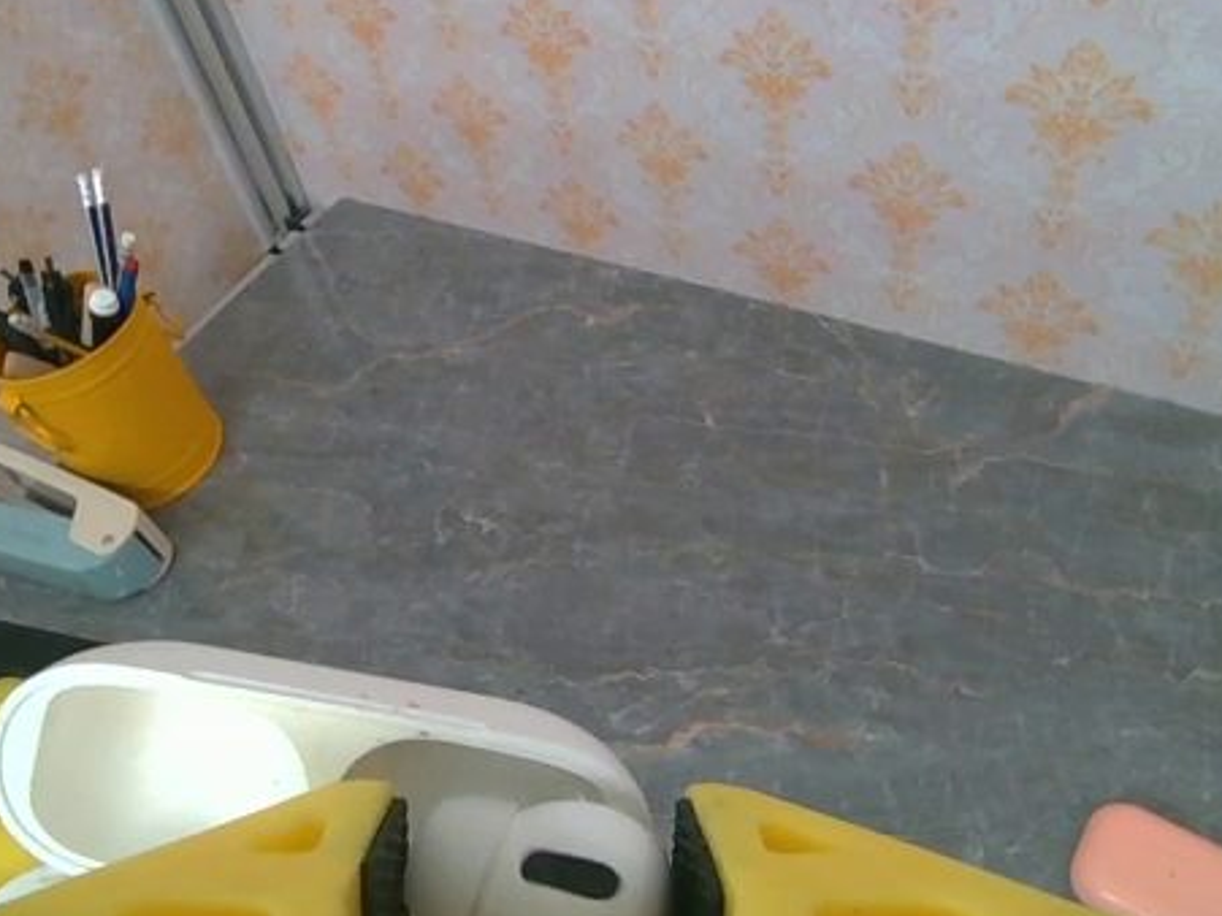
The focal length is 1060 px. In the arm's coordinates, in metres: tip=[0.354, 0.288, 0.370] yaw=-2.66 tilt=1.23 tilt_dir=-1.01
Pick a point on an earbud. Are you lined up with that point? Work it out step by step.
Earbud: pixel (548, 892)
Going straight down, the gripper lands at: (543, 834)
Gap right in the picture ≈ 0.002 m
Gap up in the picture ≈ -0.008 m
Picture right, in the arm's axes = (cos(yaw), sin(yaw)) = (cos(-2.66), sin(-2.66)) = (-0.886, -0.463)
Picture up, in the arm's axes = (-sin(yaw), cos(yaw)) = (0.463, -0.886)
Move = gap right · picture right + gap up · picture up = 0.002 · (-0.886, -0.463) + (-0.008) · (0.463, -0.886) = (-0.005, 0.006) m
Goal = tip + move = (0.354, 0.288) + (-0.005, 0.006) = (0.349, 0.294) m
Distance to move = √((-0.005)² + 0.006²) = 0.008 m
Lined up (within 0.02 m)? 0.008 < 0.02, so yes
